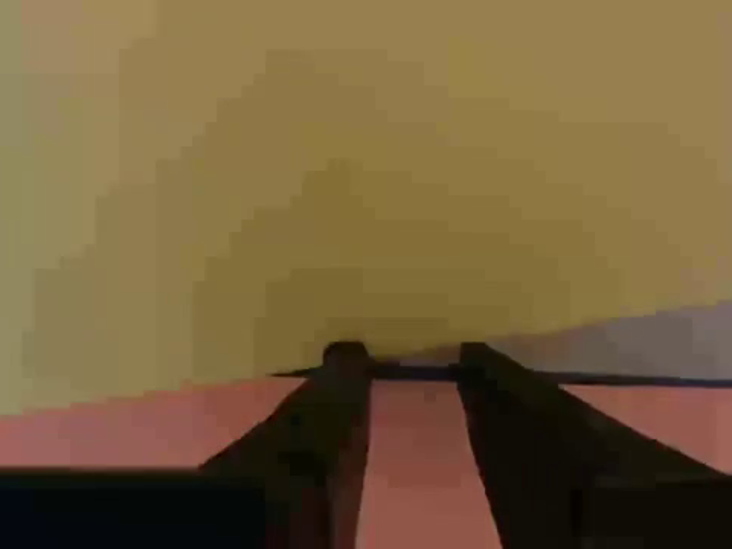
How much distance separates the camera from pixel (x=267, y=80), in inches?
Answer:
approx. 3.7 in
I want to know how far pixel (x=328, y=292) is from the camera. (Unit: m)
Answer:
approx. 0.101 m
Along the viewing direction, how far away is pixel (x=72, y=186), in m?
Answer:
approx. 0.096 m
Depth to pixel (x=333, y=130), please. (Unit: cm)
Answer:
approx. 9.6 cm
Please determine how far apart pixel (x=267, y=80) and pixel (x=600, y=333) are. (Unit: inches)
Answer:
approx. 3.4 in
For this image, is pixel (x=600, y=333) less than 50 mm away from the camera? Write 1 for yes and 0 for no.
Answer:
0
